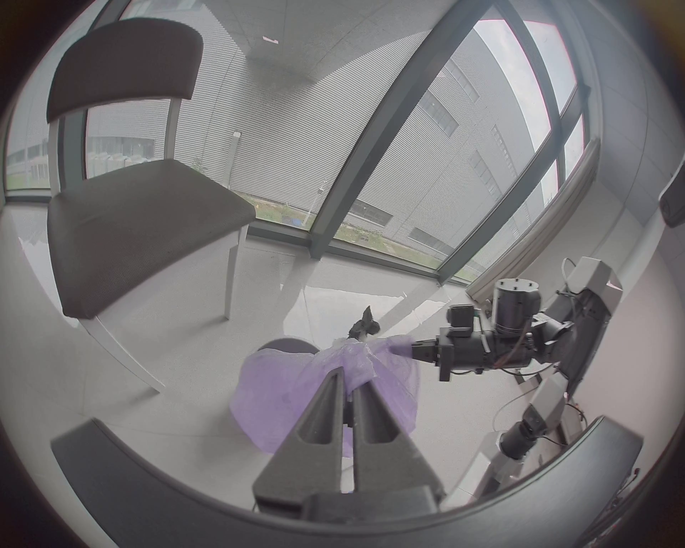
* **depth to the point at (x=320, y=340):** 73.6 centimeters
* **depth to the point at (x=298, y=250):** 104.9 centimeters
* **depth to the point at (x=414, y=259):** 158.7 centimeters
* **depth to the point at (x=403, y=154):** 86.2 centimeters
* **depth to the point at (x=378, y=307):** 105.8 centimeters
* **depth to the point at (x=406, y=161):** 89.6 centimeters
